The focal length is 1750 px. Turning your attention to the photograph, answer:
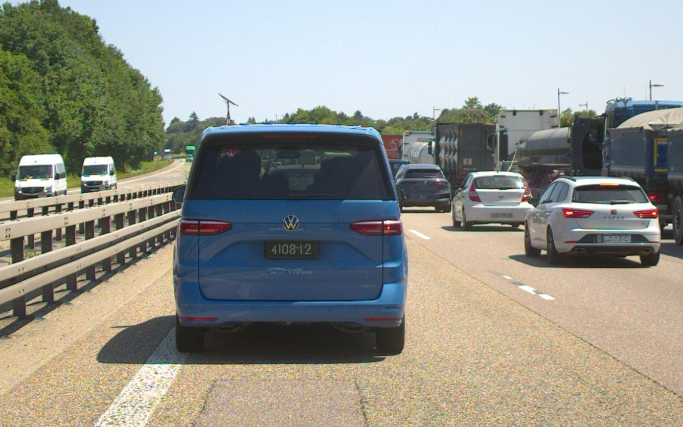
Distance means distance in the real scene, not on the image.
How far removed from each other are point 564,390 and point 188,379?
2.71 m

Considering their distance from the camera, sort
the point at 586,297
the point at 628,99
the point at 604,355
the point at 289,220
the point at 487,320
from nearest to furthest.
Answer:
the point at 289,220, the point at 604,355, the point at 487,320, the point at 586,297, the point at 628,99

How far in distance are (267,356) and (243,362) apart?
0.43 meters

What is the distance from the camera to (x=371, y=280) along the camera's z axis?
44.1ft

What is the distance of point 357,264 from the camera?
13.4 meters

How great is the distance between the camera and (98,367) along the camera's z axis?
1328 cm

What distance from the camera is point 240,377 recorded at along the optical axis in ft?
41.8

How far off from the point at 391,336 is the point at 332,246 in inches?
45.5

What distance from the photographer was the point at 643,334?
53.9ft

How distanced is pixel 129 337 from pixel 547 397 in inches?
200

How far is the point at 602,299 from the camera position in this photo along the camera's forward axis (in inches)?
819

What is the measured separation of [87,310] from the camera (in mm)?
18854

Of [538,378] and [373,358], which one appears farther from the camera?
[373,358]

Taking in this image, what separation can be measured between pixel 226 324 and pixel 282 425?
303 centimetres

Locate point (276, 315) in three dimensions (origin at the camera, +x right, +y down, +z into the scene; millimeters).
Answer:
(-495, 765, 13291)

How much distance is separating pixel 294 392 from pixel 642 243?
15914 mm

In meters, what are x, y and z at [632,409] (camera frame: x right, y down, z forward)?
(1.86, 1.24, 11.25)

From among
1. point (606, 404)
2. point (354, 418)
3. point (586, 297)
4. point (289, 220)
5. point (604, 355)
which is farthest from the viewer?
point (586, 297)

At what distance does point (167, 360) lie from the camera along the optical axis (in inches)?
546

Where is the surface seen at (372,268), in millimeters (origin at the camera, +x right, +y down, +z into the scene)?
(240, 421, 13455)

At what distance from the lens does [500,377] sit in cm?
1288

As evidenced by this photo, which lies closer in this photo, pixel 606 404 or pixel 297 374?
pixel 606 404

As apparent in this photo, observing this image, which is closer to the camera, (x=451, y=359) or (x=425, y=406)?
(x=425, y=406)
